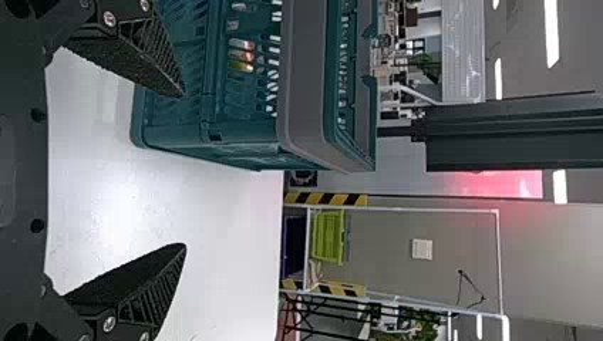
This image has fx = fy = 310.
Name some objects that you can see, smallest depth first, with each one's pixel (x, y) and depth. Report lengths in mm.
teal plastic basket: [228, 53], 337 mm
black metal beam: [561, 130], 1267 mm
green plastic crate: [329, 228], 1977 mm

